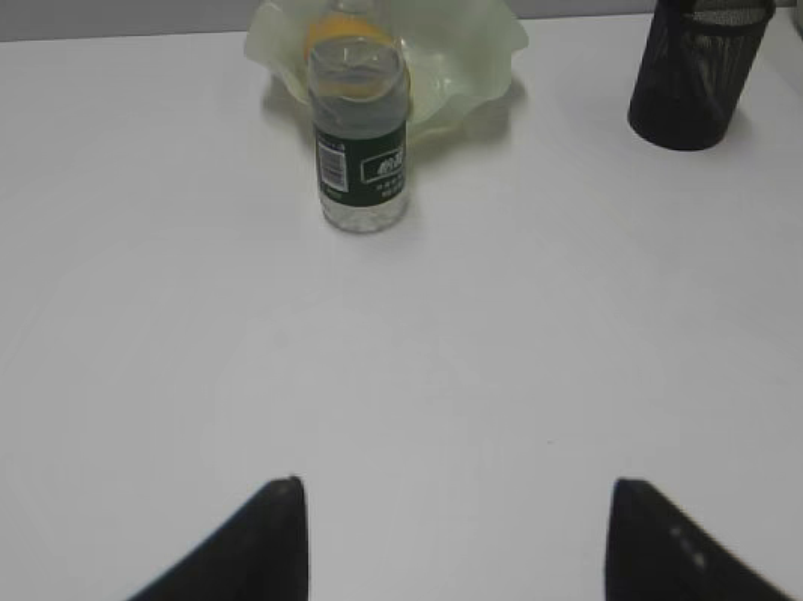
Input: Fingertips to the bottle: how far, in cm? Answer in JSON.
Output: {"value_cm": 36.1}
